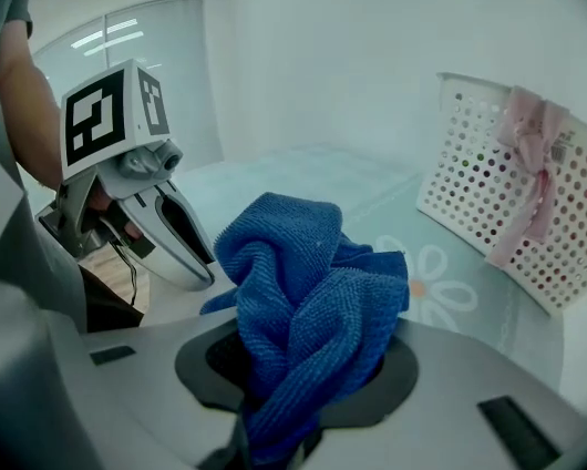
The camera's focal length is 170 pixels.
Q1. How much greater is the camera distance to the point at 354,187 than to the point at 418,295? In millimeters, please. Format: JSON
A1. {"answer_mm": 156}

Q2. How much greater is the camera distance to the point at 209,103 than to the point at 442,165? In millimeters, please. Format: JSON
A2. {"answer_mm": 1302}

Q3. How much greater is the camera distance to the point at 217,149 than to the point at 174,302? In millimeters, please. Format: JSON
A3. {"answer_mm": 1716}

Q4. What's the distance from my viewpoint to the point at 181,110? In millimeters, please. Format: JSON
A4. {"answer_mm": 1383}

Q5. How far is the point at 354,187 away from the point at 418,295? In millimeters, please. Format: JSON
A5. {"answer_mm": 220}

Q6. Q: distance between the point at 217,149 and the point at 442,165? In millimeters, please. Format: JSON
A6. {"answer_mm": 2290}

